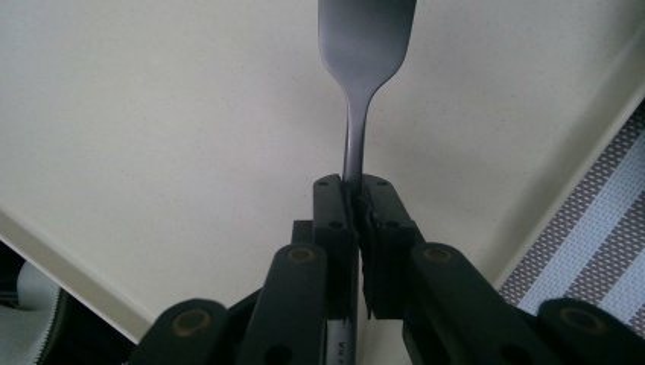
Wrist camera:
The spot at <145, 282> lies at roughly 19.2cm from the camera.
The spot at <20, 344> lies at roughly 26.2cm from the camera.
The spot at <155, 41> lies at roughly 16.8cm from the camera.
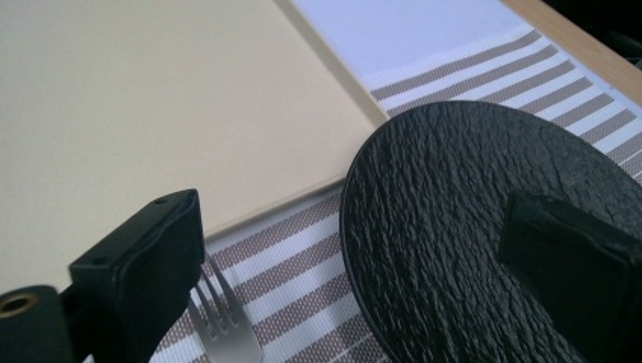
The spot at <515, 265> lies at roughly 8.6cm from the camera.
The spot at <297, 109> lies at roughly 24.7cm from the camera.
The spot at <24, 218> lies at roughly 18.1cm from the camera.
